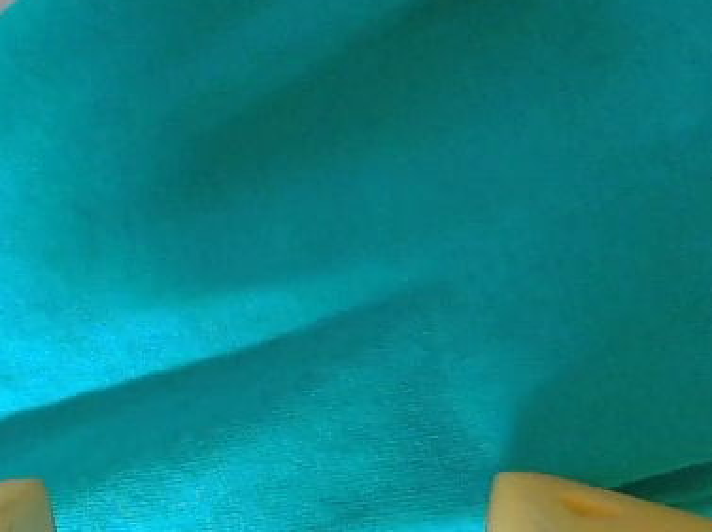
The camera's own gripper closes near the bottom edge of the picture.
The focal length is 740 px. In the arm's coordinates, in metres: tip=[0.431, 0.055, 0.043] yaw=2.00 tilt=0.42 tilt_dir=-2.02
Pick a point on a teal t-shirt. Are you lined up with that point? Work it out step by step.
Teal t-shirt: pixel (410, 163)
Spot straight below the gripper: (295, 465)
Offset right in the picture ≈ 0.016 m
Offset up in the picture ≈ 0.043 m
Picture right, in the arm's axes = (cos(yaw), sin(yaw)) = (cos(2.00), sin(2.00)) = (-0.416, 0.909)
Picture up, in the arm's axes = (-sin(yaw), cos(yaw)) = (-0.909, -0.416)
Move = offset right × picture right + offset up × picture up = 0.016 × (-0.416, 0.909) + 0.043 × (-0.909, -0.416) = (-0.046, -0.003) m
New position = tip + move = (0.431, 0.055) + (-0.046, -0.003) = (0.385, 0.052) m
Distance to move = √((-0.046)² + (-0.003)²) = 0.046 m
Lined up (within 0.02 m)? 0.046 ≥ 0.02, so no
